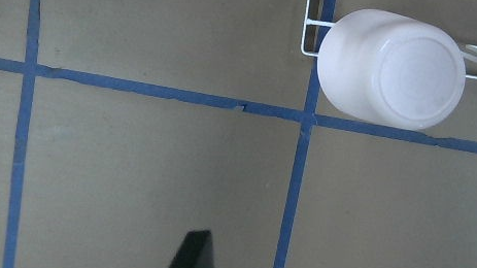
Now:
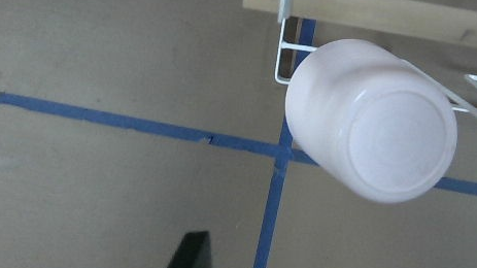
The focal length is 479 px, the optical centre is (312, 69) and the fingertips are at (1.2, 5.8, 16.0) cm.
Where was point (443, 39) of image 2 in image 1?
out of view
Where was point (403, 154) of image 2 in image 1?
[423, 88]
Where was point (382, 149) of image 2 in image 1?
[406, 85]
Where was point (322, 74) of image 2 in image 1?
[352, 33]
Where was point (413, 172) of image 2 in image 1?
[431, 104]
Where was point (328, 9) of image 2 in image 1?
out of view
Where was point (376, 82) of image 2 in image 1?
[400, 31]
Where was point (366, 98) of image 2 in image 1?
[392, 44]
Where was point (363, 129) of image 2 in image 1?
[391, 69]
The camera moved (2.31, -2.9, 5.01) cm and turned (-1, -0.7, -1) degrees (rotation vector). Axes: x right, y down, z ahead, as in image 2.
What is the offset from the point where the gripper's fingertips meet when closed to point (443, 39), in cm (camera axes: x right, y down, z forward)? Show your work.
In image 1: out of view, so can't triangulate
Estimated depth ≈ 18.2 cm
Right of the camera = (x - centre x) × depth / focal length = (443 - 312) × 18.2 / 479 = 5.0 cm
Down from the camera = (y - centre y) × depth / focal length = (39 - 69) × 18.2 / 479 = -1.1 cm
Offset = (right, down, depth) - fingertips = (5.0, -1.1, 18.2) - (1.2, 5.8, 16.0) = (3.8, -6.9, 2.2) cm
Between the fingers? no
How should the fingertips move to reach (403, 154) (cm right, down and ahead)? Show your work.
In image 1: (423, 88)
Lens distortion: small
With the camera's turn undone = (423, 88) rotated by (1, 0.7, 1) degrees = (429, 82)
Disparity in y = 82 - 154 = -72 px
Pixels from centre = 82 - 69 = 13 px
Depth = (focal length × move down - pixels from centre × move ahead) / disparity = (479 × (-2.9) - 13 × 5.01) / (-72) = (-1389.1 - 65.13) / (-72) = -1454.23 / (-72) = 20.2 cm
Right of the camera = (x - centre x) × depth / focal length = (403 - 312) × 20.2 / 479 = 3.8 cm
Down from the camera = (y - centre y) × depth / focal length = (154 - 69) × 20.2 / 479 = 3.6 cm
Offset = (right, down, depth) - fingertips = (3.8, 3.6, 20.2) - (1.2, 5.8, 16.0) = (2.6, -2.2, 4.2) cm
Between the fingers? no
